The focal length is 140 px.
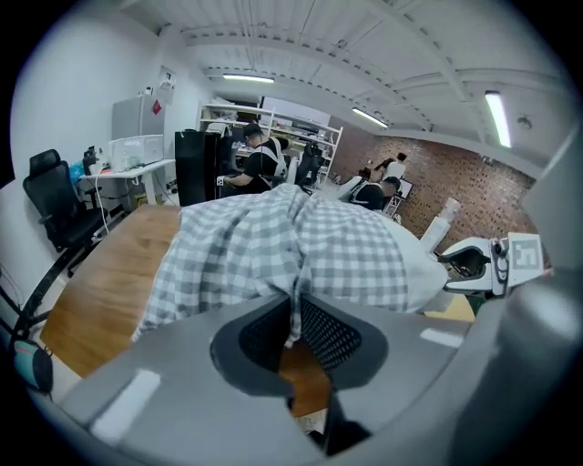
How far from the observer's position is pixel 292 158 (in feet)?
4.358

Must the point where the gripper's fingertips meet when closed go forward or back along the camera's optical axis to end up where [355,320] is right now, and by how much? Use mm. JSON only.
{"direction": "back", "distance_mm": 55}

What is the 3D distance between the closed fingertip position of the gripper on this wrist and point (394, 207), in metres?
3.835

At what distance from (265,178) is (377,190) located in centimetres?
125.0

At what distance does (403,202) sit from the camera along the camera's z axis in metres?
2.917

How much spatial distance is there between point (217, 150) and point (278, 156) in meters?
0.843

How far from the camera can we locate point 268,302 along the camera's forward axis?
7.2cm

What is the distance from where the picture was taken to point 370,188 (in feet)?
4.760

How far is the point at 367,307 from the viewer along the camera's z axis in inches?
2.47

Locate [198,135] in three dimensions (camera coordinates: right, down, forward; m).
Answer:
(-0.936, -0.889, 1.002)

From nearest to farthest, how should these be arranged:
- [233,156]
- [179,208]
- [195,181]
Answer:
[179,208], [195,181], [233,156]

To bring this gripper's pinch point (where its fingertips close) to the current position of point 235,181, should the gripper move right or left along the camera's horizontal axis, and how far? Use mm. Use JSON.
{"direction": "left", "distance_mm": 593}

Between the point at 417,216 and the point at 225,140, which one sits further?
the point at 417,216

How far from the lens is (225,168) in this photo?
75.76 inches

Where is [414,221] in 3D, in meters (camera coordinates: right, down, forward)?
(2.721, -0.147, 2.592)

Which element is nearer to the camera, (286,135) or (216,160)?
(216,160)

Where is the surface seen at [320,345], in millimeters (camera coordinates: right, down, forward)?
(15, 74, 70)

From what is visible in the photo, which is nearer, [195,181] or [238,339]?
[238,339]

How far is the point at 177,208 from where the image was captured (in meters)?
0.419

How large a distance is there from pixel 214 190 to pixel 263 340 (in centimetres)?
194.4

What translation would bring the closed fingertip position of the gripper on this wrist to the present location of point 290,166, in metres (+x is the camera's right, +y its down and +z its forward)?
(-0.070, -0.684, 1.219)

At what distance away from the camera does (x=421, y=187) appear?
248.2cm

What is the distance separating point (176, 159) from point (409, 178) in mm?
4421

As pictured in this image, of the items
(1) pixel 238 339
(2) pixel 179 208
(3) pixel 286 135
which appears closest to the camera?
(1) pixel 238 339

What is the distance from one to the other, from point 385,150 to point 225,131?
425.0cm

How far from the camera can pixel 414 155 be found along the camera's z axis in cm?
259.0
